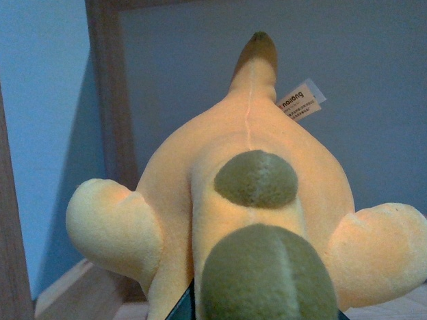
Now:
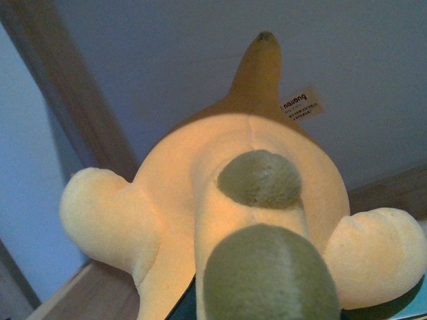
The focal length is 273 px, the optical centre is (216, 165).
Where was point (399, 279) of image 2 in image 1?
moved
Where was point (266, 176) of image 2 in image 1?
moved
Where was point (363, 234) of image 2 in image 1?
moved
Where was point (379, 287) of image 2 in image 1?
moved
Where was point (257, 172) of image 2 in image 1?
moved
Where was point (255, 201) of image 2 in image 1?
moved
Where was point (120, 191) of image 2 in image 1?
moved
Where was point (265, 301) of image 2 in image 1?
on the gripper
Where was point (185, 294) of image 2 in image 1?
on the gripper
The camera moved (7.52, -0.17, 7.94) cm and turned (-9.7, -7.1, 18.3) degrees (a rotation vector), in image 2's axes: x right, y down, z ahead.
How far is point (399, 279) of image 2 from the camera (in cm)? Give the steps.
Same point in image 1: it moved, so can't triangulate
Depth by eye ≈ 12.0 cm
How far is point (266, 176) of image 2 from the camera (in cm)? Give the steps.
Same point in image 1: it moved, so can't triangulate
Depth by eye ≈ 6.5 cm
